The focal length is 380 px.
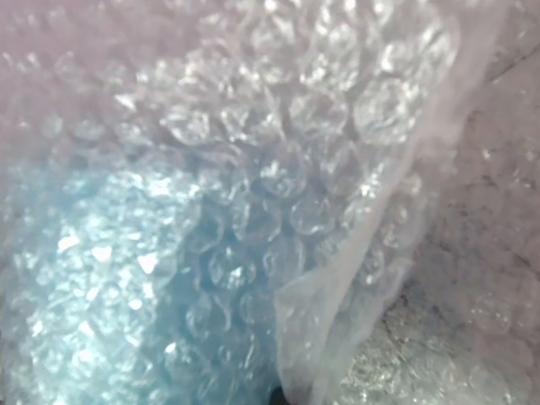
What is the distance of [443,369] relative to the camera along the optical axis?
0.380 feet

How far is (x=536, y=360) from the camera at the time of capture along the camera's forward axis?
100mm

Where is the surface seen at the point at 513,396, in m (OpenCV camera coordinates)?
(0.069, 0.051, 0.104)

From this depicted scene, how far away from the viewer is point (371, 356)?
13.1 cm

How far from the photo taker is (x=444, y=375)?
0.380 feet

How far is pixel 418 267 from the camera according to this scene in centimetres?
11.7

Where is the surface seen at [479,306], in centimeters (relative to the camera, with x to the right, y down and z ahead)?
(6.1, 2.8, 10.7)

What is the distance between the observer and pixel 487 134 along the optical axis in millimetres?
101

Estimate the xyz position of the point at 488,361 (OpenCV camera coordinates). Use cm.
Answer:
(6.4, 4.3, 10.7)

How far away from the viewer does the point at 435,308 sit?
0.378ft

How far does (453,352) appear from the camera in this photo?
0.113 meters

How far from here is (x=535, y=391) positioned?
101 mm
